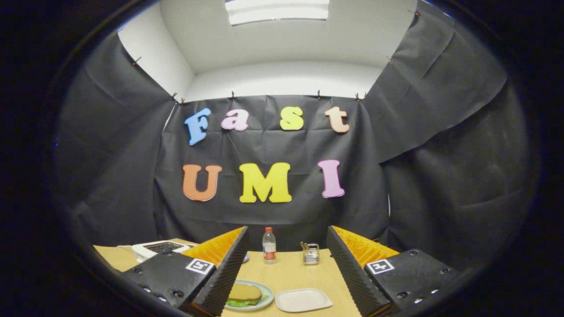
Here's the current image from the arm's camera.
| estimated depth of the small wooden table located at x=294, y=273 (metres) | 0.509 |
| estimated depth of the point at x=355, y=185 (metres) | 1.053 |
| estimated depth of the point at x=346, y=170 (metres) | 1.092 |
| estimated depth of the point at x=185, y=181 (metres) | 1.062 |
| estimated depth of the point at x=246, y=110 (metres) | 1.318 |
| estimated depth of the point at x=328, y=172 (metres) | 1.105 |
